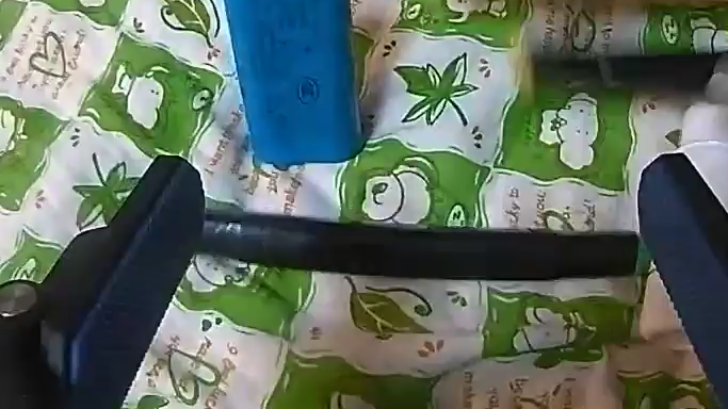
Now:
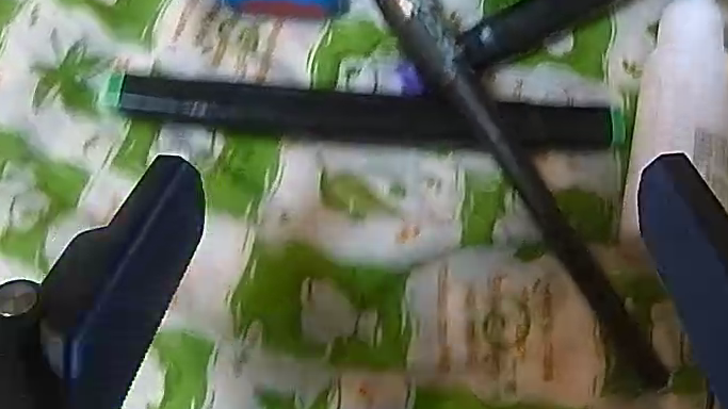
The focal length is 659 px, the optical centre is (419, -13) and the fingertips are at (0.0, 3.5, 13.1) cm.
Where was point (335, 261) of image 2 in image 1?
[364, 371]
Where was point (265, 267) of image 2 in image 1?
[298, 379]
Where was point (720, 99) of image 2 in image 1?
out of view
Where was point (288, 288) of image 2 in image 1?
[319, 397]
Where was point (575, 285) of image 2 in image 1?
[594, 389]
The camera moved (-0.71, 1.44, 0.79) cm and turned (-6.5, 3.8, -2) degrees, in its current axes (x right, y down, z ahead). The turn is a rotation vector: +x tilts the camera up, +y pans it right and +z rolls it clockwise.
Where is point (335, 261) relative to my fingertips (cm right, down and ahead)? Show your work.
Match in image 1: (364, 371)
Lens distortion: too large to triangulate
Depth by eye ≈ 14.8 cm
Right of the camera ≈ -2.0 cm
Down from the camera ≈ 6.6 cm
Offset = (right, down, depth) - fingertips = (-2.0, 6.6, 14.8) - (0.0, 3.5, 13.1) = (-2.0, 3.1, 1.7) cm
Between the fingers? no
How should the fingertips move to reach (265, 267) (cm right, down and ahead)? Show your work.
Match in image 1: (298, 379)
Lens distortion: too large to triangulate
Depth by eye ≈ 14.2 cm
Right of the camera ≈ -3.6 cm
Down from the camera ≈ 6.6 cm
Offset = (right, down, depth) - fingertips = (-3.6, 6.6, 14.2) - (0.0, 3.5, 13.1) = (-3.6, 3.1, 1.1) cm
Between the fingers? no
